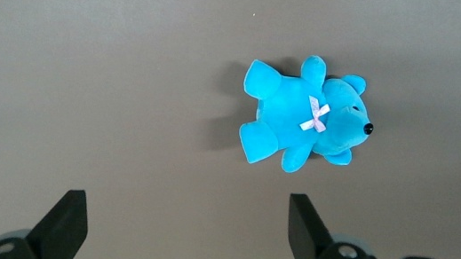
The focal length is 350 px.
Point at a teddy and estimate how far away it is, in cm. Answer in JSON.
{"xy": [312, 112], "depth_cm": 49.8}
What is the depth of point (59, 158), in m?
0.574
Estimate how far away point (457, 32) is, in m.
0.513
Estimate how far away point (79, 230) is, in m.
0.136
